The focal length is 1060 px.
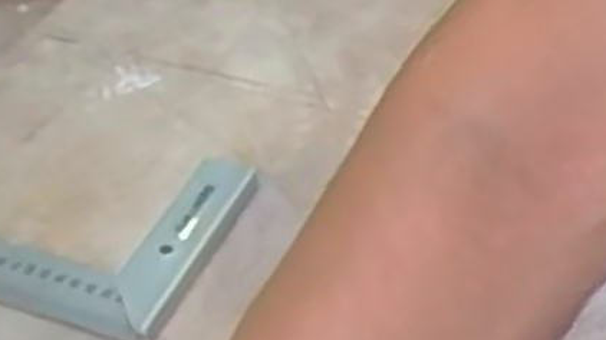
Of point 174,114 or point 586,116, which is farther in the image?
point 174,114

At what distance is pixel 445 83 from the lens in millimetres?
276

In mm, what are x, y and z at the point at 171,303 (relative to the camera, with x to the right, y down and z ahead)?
(-69, 70, 551)

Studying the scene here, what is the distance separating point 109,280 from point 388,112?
0.30 m

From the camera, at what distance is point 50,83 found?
0.71m

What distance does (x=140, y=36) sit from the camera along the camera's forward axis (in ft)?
2.50

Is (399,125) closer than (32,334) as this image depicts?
Yes

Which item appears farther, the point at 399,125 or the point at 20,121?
the point at 20,121

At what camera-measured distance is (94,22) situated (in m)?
0.78

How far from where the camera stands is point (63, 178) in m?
0.64

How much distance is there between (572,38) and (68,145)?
46.8 centimetres

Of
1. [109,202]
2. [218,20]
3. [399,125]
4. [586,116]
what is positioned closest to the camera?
[586,116]

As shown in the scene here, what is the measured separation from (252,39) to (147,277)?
0.24 m

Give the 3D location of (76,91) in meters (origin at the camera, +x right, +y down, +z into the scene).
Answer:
(-0.154, -0.054, 0.708)

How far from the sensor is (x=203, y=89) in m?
0.70

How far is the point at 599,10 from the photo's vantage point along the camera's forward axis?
23.9 centimetres

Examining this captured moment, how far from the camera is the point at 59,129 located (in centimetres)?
67.5

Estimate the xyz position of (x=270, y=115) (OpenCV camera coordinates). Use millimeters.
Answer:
(-21, -35, 680)

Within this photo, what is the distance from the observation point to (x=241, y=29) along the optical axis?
753 mm

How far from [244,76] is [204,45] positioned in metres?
0.05

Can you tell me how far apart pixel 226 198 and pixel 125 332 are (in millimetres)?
106

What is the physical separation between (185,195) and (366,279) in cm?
32.0

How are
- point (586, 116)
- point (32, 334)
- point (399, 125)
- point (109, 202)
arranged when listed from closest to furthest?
1. point (586, 116)
2. point (399, 125)
3. point (32, 334)
4. point (109, 202)
